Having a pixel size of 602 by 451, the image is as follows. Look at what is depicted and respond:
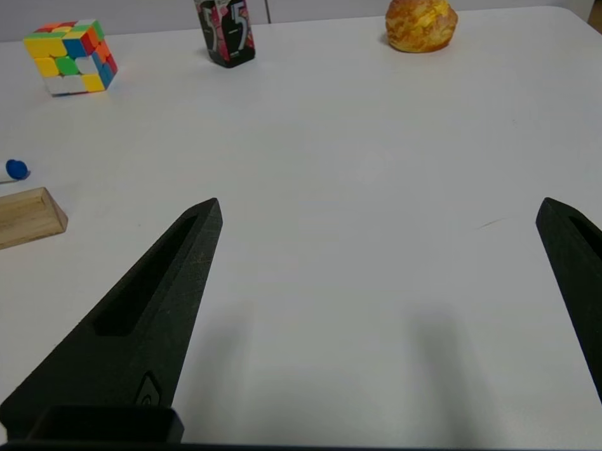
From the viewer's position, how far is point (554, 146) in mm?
337

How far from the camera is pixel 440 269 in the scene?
0.835 ft

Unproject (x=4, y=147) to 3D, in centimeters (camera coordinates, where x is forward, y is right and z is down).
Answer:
(43.0, -28.6, -7.5)

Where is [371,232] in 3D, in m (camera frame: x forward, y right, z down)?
(0.286, 0.050, 0.005)

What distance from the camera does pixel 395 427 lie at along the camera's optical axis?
0.624 feet

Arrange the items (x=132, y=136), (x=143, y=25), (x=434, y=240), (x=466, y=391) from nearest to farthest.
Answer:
(x=466, y=391) → (x=434, y=240) → (x=132, y=136) → (x=143, y=25)

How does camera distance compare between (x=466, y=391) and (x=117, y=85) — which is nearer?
(x=466, y=391)

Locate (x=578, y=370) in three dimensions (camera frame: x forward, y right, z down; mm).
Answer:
(197, 142, 74)

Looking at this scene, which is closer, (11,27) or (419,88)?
(419,88)

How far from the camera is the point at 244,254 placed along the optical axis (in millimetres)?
285

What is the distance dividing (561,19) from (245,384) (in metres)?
0.644

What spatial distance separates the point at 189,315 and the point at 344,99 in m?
0.364

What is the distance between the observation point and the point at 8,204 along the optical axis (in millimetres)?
302

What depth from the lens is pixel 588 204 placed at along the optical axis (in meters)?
0.281

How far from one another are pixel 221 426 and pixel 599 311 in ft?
0.571

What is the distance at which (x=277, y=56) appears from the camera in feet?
1.774

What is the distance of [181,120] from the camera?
17.16 inches

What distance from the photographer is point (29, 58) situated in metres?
0.610

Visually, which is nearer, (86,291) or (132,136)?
(86,291)

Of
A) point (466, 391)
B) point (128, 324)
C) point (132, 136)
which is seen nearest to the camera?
point (128, 324)

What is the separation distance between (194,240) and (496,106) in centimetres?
37.5

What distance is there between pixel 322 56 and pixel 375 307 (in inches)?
15.34

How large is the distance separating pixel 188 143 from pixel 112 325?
326mm
